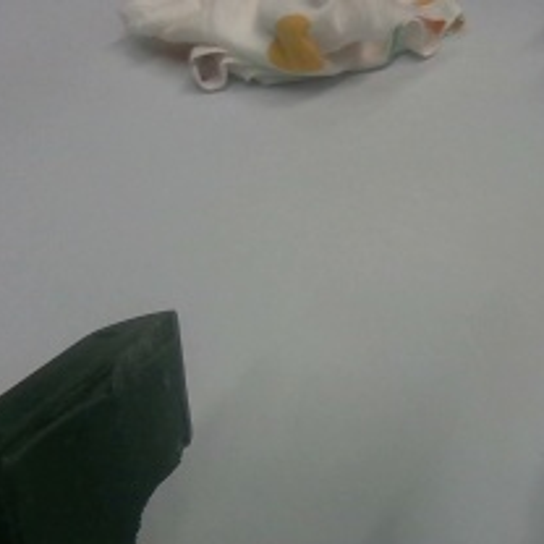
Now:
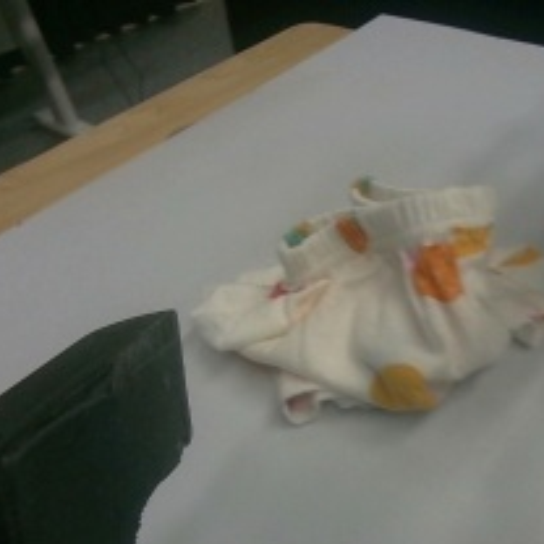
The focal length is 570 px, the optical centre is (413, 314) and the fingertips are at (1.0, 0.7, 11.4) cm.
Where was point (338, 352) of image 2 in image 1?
[244, 24]
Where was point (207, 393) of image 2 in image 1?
[132, 77]
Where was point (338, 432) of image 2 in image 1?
[242, 97]
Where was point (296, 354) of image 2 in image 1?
[206, 24]
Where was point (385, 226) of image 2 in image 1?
out of view
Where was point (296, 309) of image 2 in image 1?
out of view
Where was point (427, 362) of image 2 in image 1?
[314, 11]
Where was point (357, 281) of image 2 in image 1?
out of view
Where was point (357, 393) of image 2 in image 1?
[258, 57]
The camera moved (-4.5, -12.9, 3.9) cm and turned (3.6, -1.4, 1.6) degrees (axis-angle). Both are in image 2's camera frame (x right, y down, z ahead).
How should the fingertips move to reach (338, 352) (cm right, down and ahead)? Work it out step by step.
Match in image 1: (244, 24)
Lens distortion: small
Without the rotation = (244, 24) rotated by (-3.6, 1.4, -1.6) degrees = (256, 74)
Shift in y = 74 - 352 = -278 px
Pixels from centre = 74 - 314 = -240 px
Depth = (focal length * move down - pixels from centre * move ahead) / shift = (570 * (-12.9) - (-240) * 3.9) / (-278) = (-7353 - (-936)) / (-278) = -6417 / (-278) = 23.1 cm
Right of the camera = (x - centre x) * depth / focal length = (338 - 413) * 23.1 / 570 = -3.0 cm
Down from the camera = (y - centre y) * depth / focal length = (352 - 314) * 23.1 / 570 = 1.5 cm
From the fingertips = (right, down, depth) - fingertips = (-3.0, 1.5, 23.1) - (1.0, 0.7, 11.4) = (-4.0, 0.8, 11.7) cm
Is that point where the fingertips would close? no
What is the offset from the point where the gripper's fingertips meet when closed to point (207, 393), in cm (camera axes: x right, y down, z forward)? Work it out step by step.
Match in image 1: (132, 77)
Lens distortion: small
Without the rotation = (132, 77) rotated by (-3.6, 1.4, -1.6) degrees = (150, 128)
Shift in y = 128 - 393 = -265 px
Pixels from centre = 128 - 314 = -186 px
Depth = (focal length * move down - pixels from centre * move ahead) / shift = (570 * (-12.9) - (-186) * 3.9) / (-265) = (-7353 - (-725.4)) / (-265) = -6627.6 / (-265) = 25.0 cm
Right of the camera = (x - centre x) * depth / focal length = (207 - 413) * 25.0 / 570 = -9.0 cm
Down from the camera = (y - centre y) * depth / focal length = (393 - 314) * 25.0 / 570 = 3.5 cm
From the fingertips = (right, down, depth) - fingertips = (-9.0, 3.5, 25.0) - (1.0, 0.7, 11.4) = (-10.0, 2.8, 13.6) cm
Is that point where the fingertips would close? no
